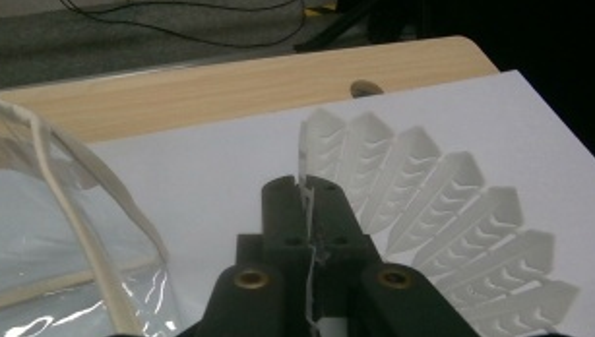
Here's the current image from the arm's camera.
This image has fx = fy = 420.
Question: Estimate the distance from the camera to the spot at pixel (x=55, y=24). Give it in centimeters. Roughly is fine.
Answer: 134 cm

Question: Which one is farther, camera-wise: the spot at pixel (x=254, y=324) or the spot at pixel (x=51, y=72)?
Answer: the spot at pixel (x=51, y=72)

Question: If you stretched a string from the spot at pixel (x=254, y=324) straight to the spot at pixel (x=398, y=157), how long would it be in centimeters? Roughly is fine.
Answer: 13 cm

